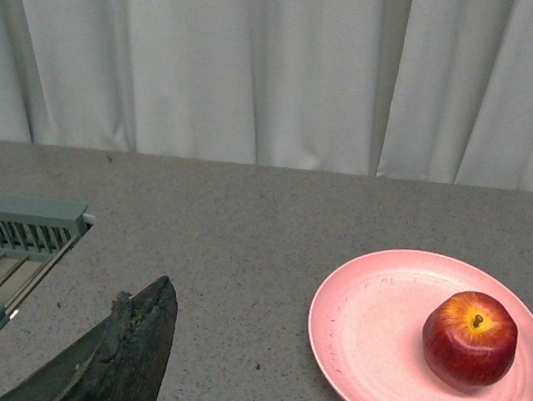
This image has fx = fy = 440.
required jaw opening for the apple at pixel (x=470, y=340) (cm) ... 8.2
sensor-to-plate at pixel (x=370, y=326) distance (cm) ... 45.5
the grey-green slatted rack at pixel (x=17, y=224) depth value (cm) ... 61.5
